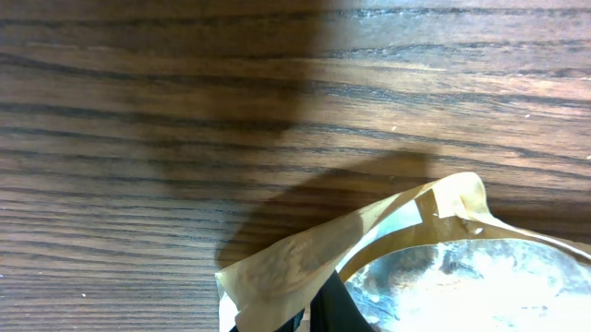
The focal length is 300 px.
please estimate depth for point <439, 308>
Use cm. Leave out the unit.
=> 9.9
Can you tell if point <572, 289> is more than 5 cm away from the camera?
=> yes
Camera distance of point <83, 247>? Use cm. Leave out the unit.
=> 8.9
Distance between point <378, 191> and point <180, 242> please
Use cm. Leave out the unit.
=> 6.0
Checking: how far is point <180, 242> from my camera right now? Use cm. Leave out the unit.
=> 8.9
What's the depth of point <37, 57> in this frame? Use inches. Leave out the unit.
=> 2.4
